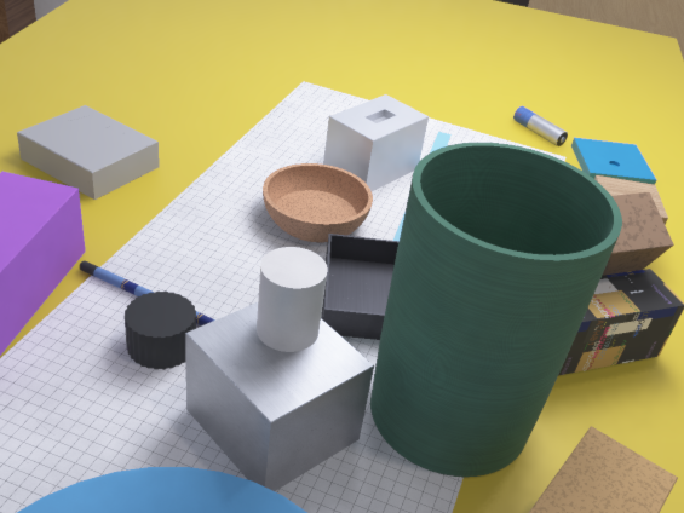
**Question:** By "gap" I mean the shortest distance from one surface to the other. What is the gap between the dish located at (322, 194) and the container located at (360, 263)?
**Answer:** Around 0.3 inches.

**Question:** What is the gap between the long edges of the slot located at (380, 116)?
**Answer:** Around 0.6 inches.

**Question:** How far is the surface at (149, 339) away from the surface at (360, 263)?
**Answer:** Around 7.8 inches.

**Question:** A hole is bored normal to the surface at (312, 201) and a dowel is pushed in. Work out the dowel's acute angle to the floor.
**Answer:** Around 90 degrees.

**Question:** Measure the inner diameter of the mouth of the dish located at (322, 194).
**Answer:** Around 3.4 inches.

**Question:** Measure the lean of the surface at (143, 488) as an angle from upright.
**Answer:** Around 61 degrees.

